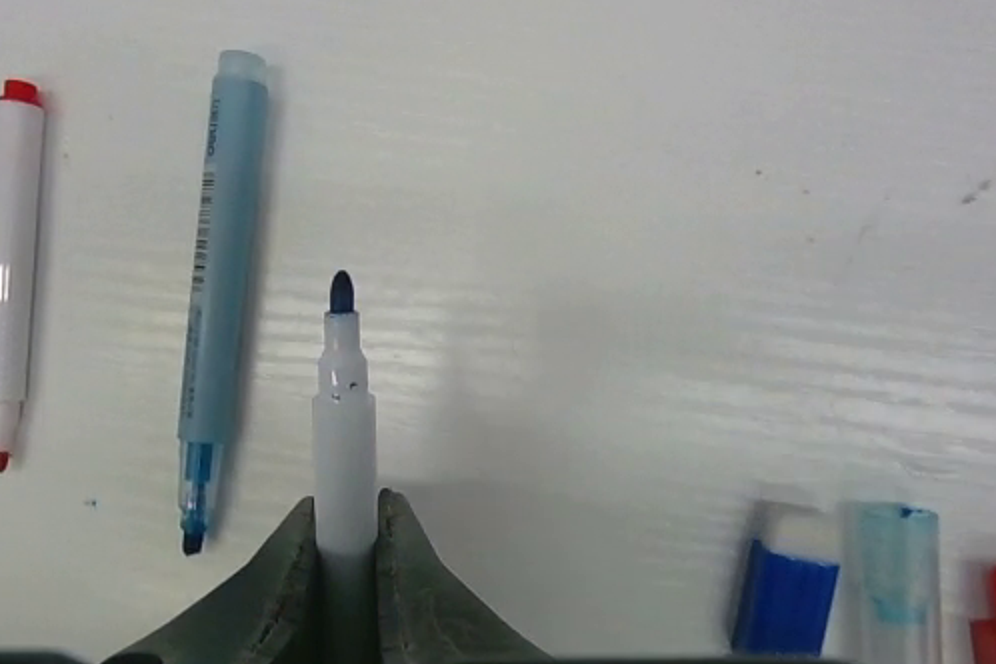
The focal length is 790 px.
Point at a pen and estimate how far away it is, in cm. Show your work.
Position in the image: (239, 101)
Opposite edges: (193, 553), (244, 52)
Apparent span = sqrt((244 - 193)^2 + (553 - 52)^2) = 504 px
Actual span ≈ 10.6 cm
Depth = focal length * actual span / apparent span = 790 * 10.6 / 504 = 16.6 cm
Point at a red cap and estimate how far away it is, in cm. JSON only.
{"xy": [21, 91], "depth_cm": 17.3}
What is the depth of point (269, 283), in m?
0.168
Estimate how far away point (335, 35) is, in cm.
16.2
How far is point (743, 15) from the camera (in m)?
0.145
